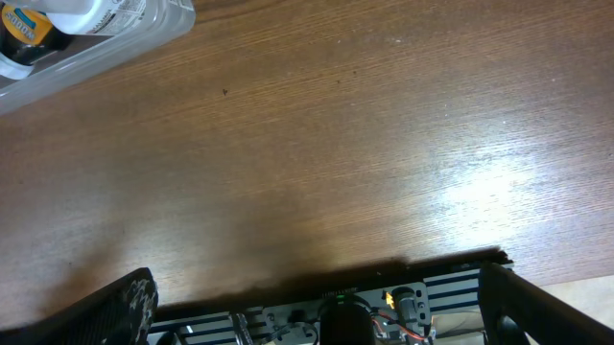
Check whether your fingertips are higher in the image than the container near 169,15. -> No
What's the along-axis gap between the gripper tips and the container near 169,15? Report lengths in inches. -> 7.6 inches
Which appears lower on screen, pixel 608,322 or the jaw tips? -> Pixel 608,322
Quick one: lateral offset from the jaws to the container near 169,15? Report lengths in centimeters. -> Left by 10.5 centimeters
